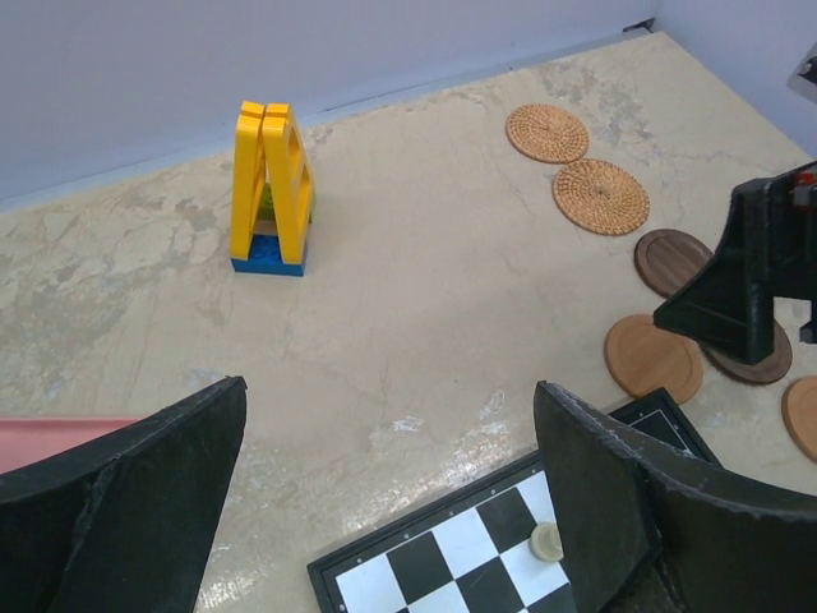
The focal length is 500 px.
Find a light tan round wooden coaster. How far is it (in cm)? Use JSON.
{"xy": [647, 358], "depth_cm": 45.2}
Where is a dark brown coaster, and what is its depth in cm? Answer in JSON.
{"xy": [670, 256], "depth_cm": 51.1}
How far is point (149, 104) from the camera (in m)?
0.49
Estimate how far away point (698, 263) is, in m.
0.51
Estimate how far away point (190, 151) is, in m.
0.54
